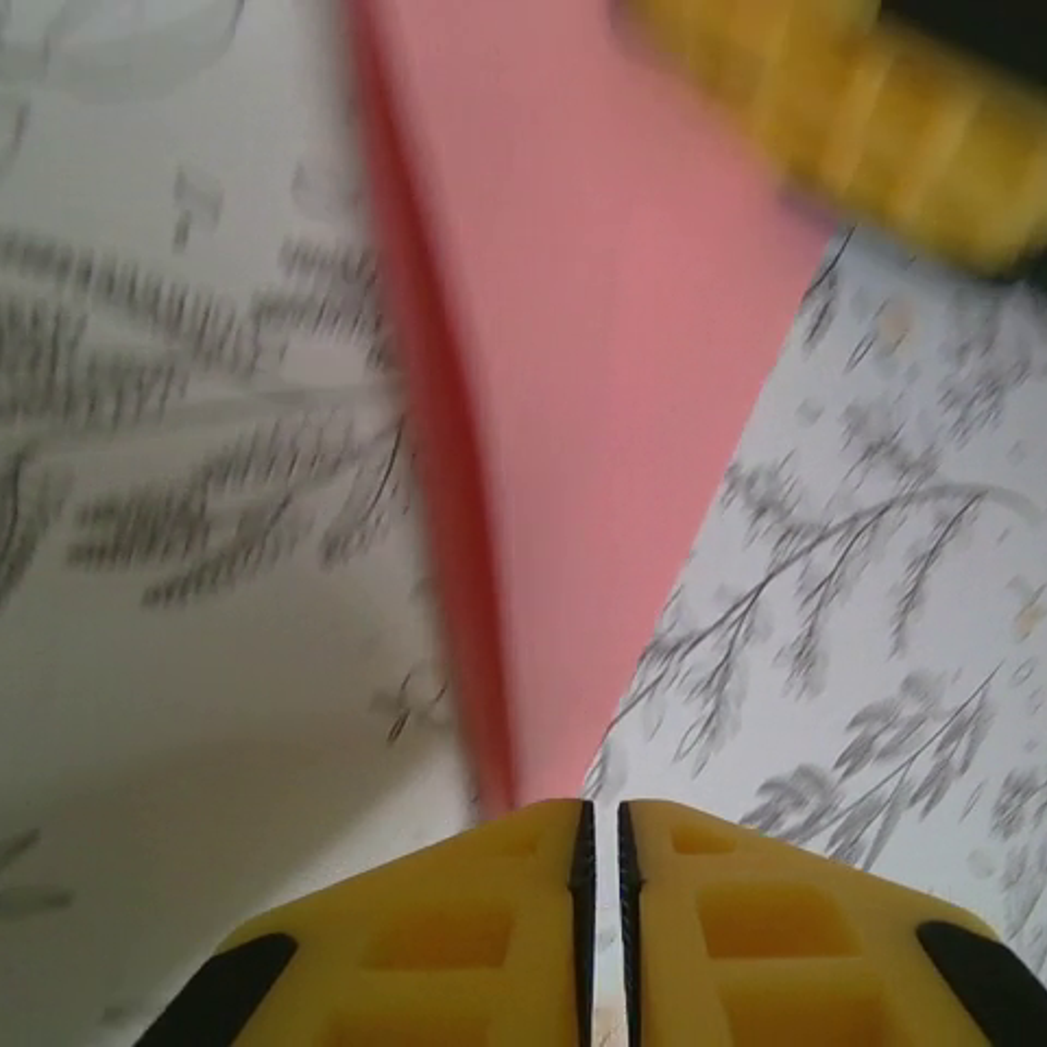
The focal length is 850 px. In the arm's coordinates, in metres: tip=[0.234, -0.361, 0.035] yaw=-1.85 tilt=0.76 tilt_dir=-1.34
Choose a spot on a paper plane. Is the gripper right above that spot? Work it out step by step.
Paper plane: pixel (585, 393)
Going straight down, the gripper lands at: (493, 772)
Error right in the picture ≈ 0.016 m
Error up in the picture ≈ 0.050 m
Picture right, in the arm's axes = (cos(yaw), sin(yaw)) = (cos(-1.85), sin(-1.85)) = (-0.276, -0.961)
Picture up, in the arm's axes = (-sin(yaw), cos(yaw)) = (0.961, -0.276)
Move = error right * picture right + error up * picture up = 0.016 * (-0.276, -0.961) + 0.050 * (0.961, -0.276) = (0.044, -0.029) m
Goal = tip + move = (0.234, -0.361) + (0.044, -0.029) = (0.278, -0.390) m
Length of the move = sqrt(0.044^2 + (-0.029)^2) = 0.053 m
Lined up (within 0.02 m)? 0.053 >= 0.02, so no
